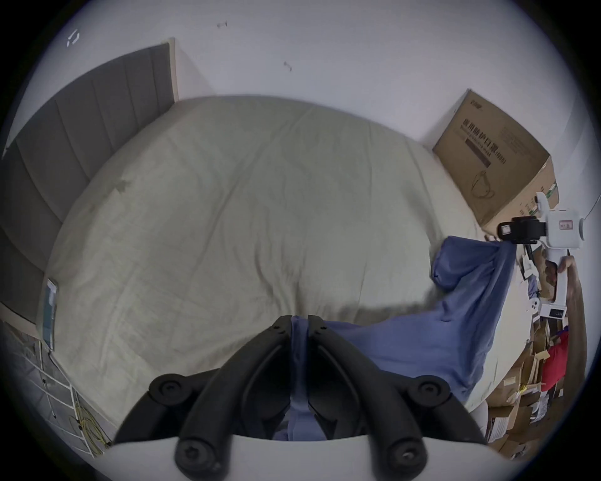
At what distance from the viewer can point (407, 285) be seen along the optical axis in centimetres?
28.7

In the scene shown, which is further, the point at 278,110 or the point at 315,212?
the point at 278,110

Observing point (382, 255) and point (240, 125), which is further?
point (240, 125)

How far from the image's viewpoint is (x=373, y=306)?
25.7 centimetres

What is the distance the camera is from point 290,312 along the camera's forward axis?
0.231 m

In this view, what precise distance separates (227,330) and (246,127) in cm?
53.2

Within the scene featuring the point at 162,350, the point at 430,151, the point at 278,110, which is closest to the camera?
the point at 162,350

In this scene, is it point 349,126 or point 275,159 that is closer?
point 275,159

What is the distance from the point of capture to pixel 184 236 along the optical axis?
25.1 centimetres

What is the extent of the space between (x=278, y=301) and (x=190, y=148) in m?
0.432

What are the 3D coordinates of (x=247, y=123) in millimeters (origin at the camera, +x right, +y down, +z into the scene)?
(-168, -375, 469)

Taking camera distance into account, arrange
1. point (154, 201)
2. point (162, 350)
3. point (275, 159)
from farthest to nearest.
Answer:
1. point (275, 159)
2. point (154, 201)
3. point (162, 350)

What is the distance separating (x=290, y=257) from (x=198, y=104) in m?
0.822

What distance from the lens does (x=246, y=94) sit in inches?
25.56

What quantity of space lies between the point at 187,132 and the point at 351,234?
1.806 feet

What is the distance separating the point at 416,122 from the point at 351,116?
0.407 m

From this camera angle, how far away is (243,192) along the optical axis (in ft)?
1.045

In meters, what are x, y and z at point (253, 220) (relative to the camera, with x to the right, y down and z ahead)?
(-0.080, -0.034, 0.291)

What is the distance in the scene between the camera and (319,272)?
0.882 ft

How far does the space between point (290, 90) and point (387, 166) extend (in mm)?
600

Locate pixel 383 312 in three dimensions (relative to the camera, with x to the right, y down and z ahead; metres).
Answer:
(0.134, 0.115, 0.254)

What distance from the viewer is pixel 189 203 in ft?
0.931

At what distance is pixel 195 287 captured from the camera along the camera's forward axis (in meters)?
0.218
